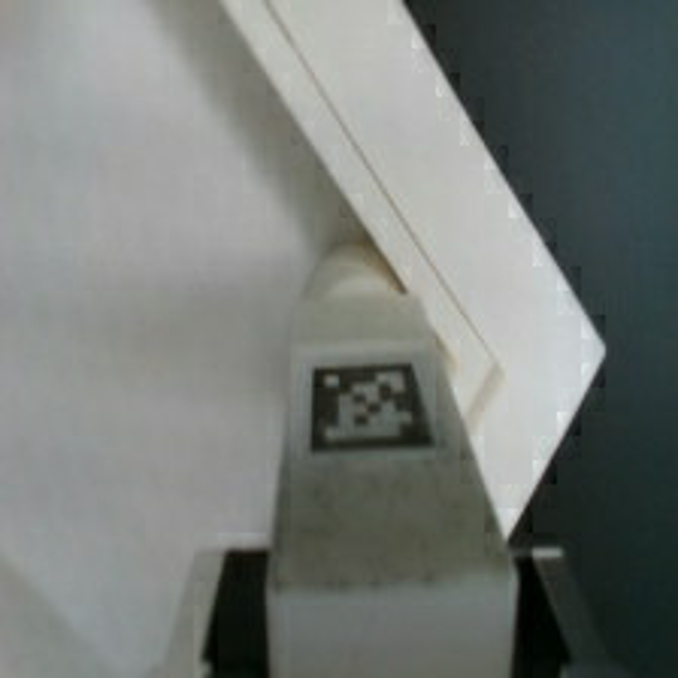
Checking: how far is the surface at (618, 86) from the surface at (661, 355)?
roughly 5.4cm

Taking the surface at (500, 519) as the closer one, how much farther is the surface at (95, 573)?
roughly 2.5cm

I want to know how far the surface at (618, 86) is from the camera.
roughly 14.7cm

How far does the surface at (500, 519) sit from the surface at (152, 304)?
roughly 11.1cm

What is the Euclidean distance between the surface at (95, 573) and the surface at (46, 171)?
roughly 7.6cm

